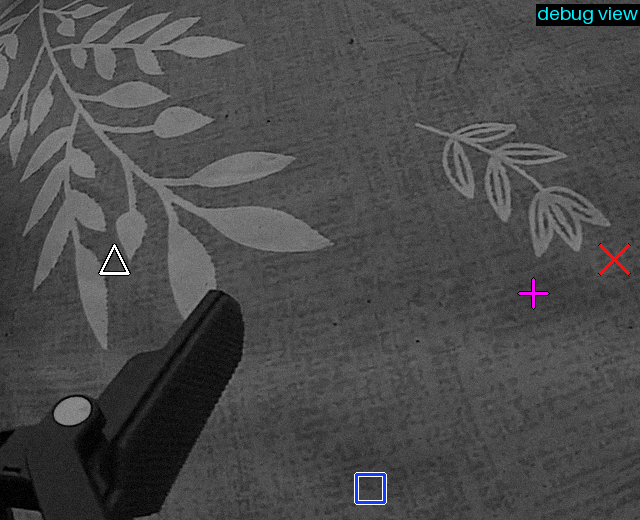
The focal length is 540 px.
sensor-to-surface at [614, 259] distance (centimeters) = 15.0
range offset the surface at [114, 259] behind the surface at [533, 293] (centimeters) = 4.6
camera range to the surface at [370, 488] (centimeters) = 13.7
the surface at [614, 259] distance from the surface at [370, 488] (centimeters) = 10.0
